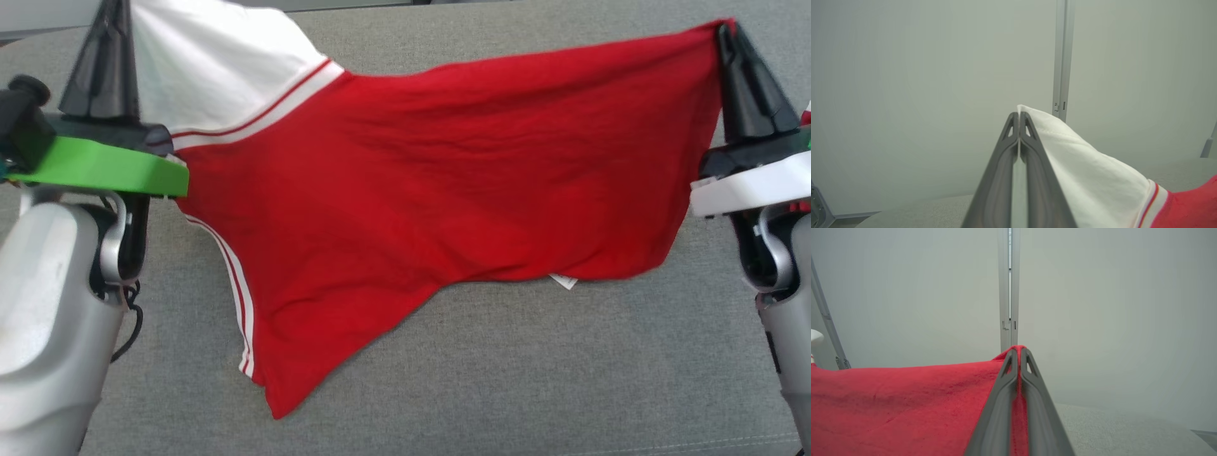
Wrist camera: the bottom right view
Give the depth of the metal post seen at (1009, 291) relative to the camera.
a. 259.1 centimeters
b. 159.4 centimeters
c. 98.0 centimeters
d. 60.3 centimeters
d

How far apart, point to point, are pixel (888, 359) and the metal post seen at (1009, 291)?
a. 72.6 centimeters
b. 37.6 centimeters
a

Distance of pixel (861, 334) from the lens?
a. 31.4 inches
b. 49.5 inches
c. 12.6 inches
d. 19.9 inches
a

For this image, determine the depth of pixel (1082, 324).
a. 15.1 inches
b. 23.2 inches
b

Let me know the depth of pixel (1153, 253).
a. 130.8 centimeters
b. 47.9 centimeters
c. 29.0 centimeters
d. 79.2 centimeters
b

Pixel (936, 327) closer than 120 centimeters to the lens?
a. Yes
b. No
a

